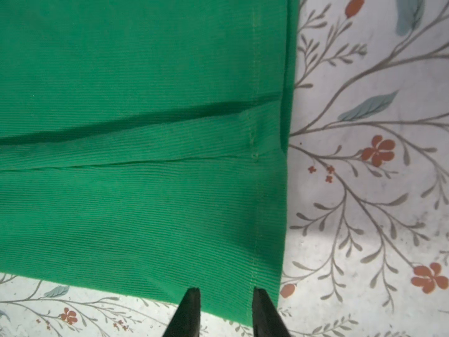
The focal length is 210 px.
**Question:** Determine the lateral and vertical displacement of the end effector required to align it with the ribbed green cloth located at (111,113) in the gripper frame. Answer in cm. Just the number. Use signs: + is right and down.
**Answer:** [-6, -7]

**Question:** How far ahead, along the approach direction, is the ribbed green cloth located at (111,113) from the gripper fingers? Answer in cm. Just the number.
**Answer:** 6

